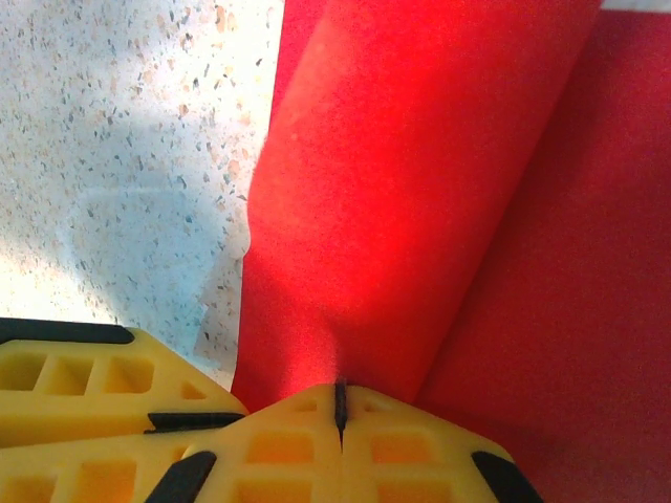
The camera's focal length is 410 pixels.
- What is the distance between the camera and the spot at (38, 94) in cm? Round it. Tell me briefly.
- Roughly 16 cm.
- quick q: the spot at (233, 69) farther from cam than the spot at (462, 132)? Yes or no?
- Yes.
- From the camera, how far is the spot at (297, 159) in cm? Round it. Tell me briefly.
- Looks like 9 cm.
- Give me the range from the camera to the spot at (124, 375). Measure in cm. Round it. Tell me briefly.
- 10 cm.
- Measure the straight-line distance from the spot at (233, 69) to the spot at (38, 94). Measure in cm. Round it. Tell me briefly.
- It's about 12 cm.
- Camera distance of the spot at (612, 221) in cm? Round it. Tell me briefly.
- About 6 cm.
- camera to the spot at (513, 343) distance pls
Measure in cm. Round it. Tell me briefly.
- About 7 cm.
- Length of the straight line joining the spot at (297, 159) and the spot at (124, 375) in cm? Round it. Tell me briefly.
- Somewhere around 7 cm.
